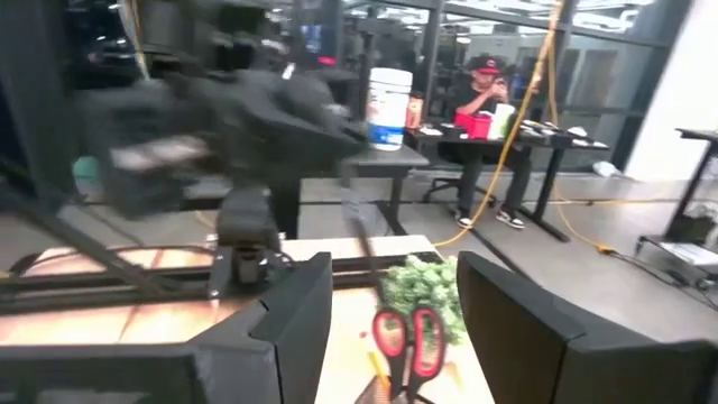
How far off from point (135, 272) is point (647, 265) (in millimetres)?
3285

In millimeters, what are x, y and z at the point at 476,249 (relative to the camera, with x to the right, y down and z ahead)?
(803, 349, 2648)

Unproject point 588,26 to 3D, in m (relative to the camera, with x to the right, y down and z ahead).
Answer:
(2.518, -1.986, 4.080)

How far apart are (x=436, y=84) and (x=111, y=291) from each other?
139.85 inches

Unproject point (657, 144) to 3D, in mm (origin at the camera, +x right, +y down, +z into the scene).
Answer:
(3623, -714, 4471)

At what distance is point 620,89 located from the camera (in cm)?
443.2

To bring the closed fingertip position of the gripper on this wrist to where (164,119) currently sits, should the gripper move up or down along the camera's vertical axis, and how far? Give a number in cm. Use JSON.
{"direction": "up", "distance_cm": 6.2}

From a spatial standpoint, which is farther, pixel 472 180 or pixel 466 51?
pixel 466 51

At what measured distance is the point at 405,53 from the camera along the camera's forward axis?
11.754ft

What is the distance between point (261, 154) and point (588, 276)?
279.7 centimetres

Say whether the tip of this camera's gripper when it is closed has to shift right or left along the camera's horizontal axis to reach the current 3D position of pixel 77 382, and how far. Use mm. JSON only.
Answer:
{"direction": "left", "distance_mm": 39}

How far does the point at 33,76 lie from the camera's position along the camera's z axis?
235.3 cm

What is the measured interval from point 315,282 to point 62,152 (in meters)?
3.391

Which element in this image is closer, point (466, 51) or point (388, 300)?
point (388, 300)

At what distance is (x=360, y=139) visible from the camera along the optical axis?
220 mm

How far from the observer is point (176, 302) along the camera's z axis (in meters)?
0.572

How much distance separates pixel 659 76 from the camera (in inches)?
172.37

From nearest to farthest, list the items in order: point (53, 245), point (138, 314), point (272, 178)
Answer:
point (272, 178)
point (138, 314)
point (53, 245)

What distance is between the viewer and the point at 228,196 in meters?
0.559

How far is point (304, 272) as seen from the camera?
0.089 metres

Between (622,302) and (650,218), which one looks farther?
(650,218)

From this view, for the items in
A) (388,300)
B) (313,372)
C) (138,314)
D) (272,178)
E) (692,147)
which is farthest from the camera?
(692,147)

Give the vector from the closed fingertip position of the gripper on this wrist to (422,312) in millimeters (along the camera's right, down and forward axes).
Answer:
(47, 93, 259)

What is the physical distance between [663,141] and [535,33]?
221.9 cm

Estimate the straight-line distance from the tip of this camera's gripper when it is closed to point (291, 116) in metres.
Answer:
0.135

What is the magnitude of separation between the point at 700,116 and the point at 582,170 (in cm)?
129.5

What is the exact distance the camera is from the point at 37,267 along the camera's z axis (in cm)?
60.2
